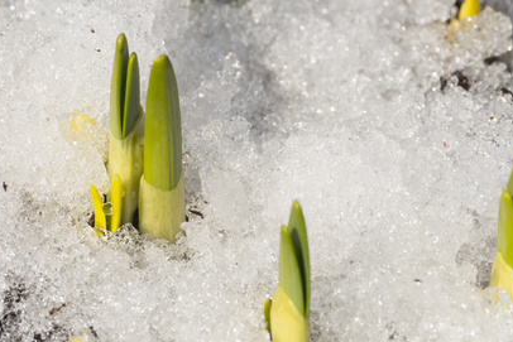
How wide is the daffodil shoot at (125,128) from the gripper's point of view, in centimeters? 1.0 cm
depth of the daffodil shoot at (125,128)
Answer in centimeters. 31.0 cm
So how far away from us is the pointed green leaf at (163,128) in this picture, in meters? 0.298 m
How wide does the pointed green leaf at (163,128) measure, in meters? 0.011 m
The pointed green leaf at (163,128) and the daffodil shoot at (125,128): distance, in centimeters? 1.8 cm
